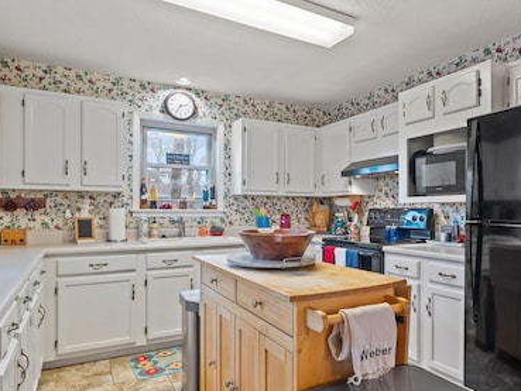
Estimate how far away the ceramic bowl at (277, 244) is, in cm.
174.0
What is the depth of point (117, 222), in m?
3.555
